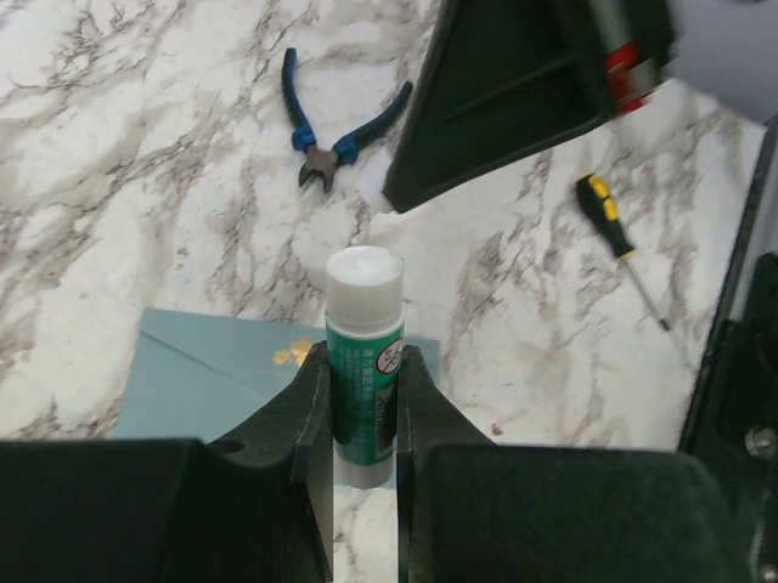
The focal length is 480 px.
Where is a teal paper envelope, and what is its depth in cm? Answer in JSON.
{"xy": [203, 371], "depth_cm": 33.9}
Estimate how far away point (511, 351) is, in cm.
38.7
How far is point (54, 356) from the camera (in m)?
0.327
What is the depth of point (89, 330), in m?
0.336
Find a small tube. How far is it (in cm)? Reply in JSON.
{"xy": [366, 315], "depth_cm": 10.7}
